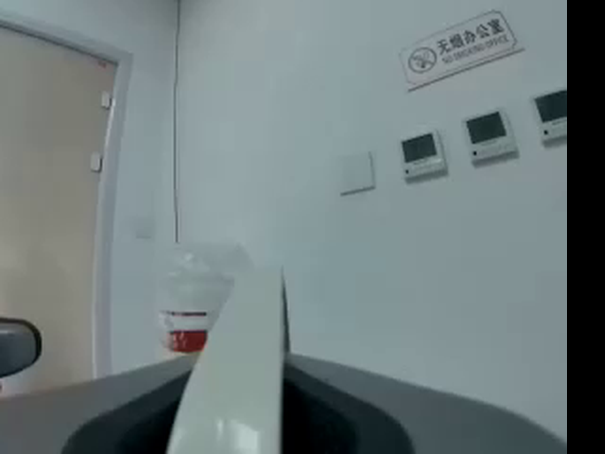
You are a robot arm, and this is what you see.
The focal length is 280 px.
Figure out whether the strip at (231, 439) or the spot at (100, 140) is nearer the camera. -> The strip at (231, 439).
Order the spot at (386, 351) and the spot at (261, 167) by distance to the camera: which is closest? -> The spot at (386, 351).
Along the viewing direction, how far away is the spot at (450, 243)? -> 51.7 centimetres.
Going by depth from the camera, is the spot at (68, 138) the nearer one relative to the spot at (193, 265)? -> No.
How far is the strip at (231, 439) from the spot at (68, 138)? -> 144.1 centimetres.
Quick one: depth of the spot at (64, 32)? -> 98.6 centimetres.
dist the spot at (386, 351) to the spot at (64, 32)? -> 182.6 centimetres.
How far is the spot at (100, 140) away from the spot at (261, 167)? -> 88.0 centimetres.
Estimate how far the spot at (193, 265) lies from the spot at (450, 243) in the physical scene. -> 54.0 centimetres.
